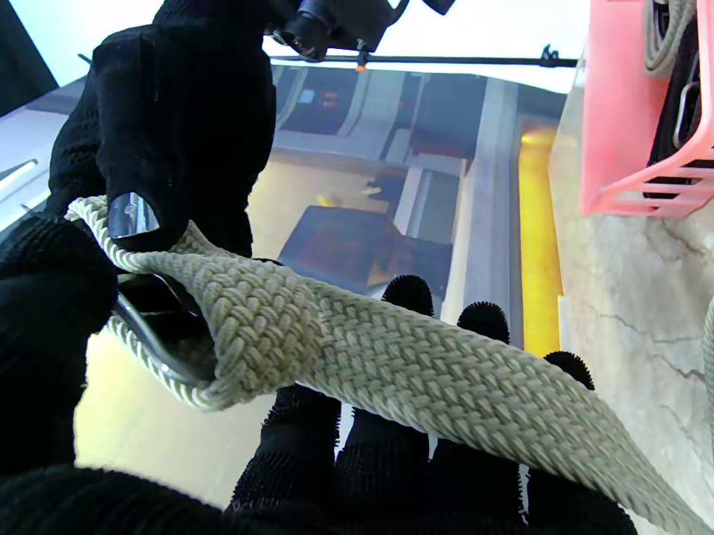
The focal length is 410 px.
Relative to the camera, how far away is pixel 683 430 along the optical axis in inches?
10.87

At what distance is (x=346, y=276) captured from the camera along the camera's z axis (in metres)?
0.590

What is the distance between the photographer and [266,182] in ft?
2.435

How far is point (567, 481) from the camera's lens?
7.2 centimetres

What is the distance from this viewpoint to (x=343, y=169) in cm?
77.7

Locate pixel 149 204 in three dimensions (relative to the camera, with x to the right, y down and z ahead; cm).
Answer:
(-5.8, -1.8, 11.8)

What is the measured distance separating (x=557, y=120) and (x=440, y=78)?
28.9 centimetres

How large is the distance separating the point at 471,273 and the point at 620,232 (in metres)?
0.217

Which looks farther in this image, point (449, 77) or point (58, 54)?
point (58, 54)

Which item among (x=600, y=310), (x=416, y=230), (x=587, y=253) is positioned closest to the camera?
(x=600, y=310)

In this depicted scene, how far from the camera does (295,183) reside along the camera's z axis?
0.742 metres

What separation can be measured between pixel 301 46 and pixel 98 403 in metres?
0.444

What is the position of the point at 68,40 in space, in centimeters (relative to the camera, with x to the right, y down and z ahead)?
(-74.4, -58.6, 109.6)

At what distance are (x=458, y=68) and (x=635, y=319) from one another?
2.636 ft

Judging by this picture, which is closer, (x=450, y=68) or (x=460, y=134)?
(x=460, y=134)

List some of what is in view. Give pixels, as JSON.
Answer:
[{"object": "belt", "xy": [387, 357]}]

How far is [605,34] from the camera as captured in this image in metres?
0.373

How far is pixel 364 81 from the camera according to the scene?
1.000 meters
